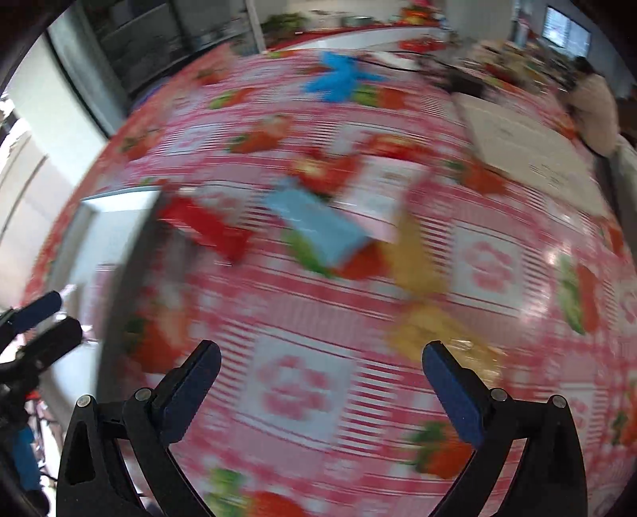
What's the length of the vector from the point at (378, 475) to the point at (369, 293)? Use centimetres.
13 cm

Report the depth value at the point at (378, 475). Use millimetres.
114 mm

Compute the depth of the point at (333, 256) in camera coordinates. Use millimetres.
167 mm

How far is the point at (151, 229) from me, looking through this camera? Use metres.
0.19 m

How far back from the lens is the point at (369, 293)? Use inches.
6 in

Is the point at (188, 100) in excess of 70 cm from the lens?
no

